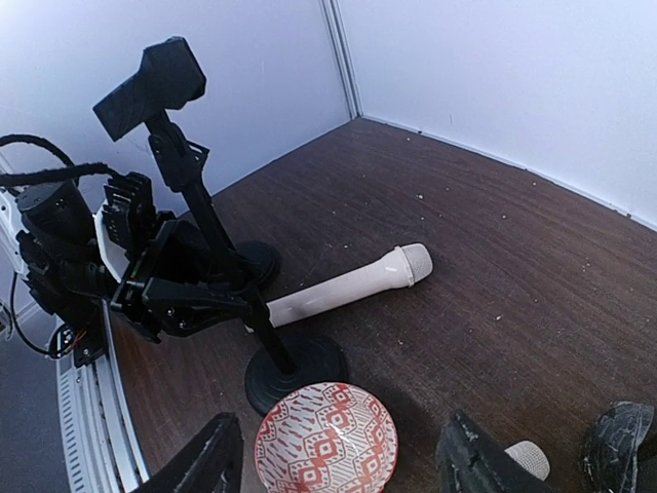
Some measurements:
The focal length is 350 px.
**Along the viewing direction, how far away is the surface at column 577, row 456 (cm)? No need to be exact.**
That's 22 centimeters.

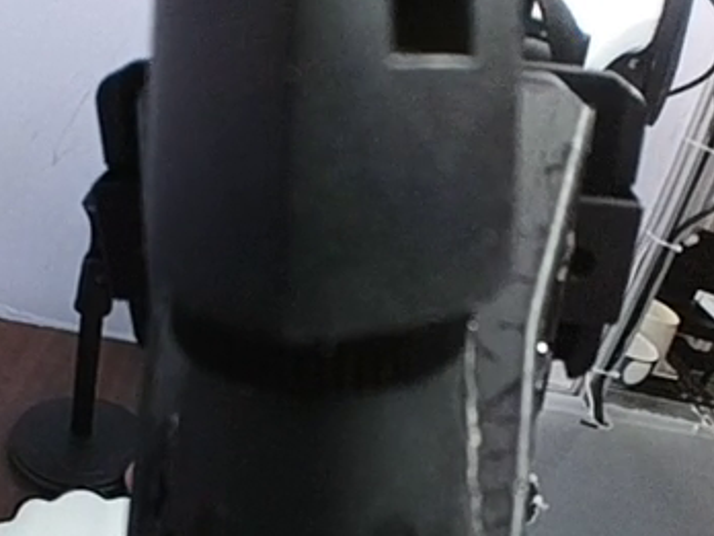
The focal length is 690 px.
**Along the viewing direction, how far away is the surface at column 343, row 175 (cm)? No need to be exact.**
That's 4 centimeters.

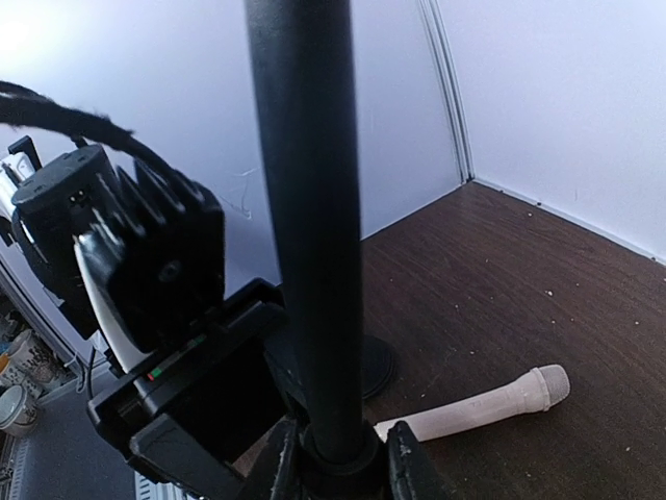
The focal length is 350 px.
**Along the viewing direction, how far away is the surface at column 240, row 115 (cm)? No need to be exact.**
That's 58 centimeters.

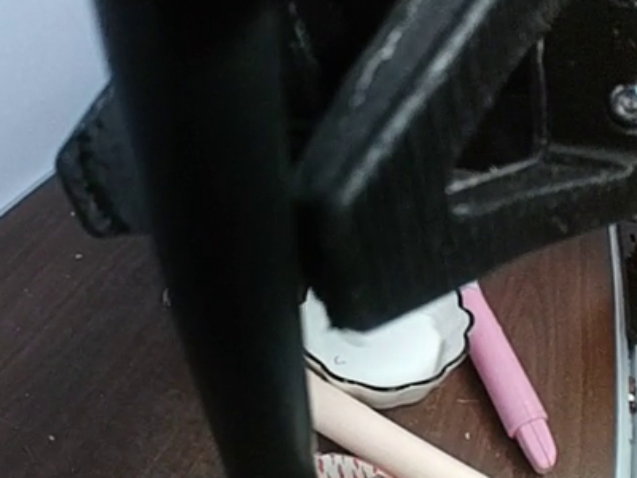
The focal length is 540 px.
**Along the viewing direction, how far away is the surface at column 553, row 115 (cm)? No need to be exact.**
That's 8 centimeters.

